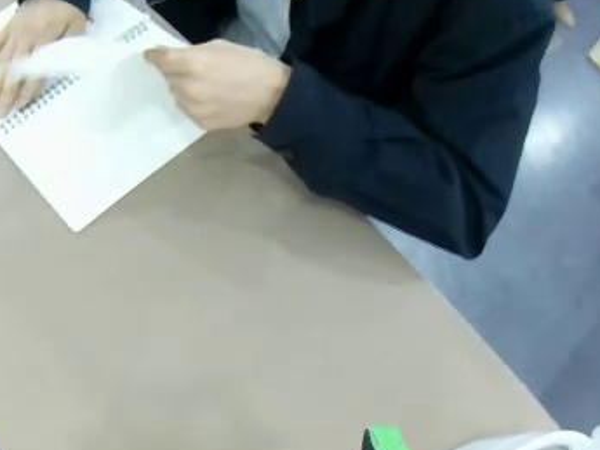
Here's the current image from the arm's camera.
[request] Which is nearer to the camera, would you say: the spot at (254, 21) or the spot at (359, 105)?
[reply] spot at (359, 105)
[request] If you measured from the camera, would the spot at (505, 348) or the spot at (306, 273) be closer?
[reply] spot at (306, 273)
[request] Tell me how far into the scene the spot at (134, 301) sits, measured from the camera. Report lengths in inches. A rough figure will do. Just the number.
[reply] 22
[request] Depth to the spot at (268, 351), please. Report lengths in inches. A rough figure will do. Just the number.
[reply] 22
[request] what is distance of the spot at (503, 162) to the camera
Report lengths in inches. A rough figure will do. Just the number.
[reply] 22
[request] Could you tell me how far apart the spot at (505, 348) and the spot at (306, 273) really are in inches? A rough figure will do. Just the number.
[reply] 46
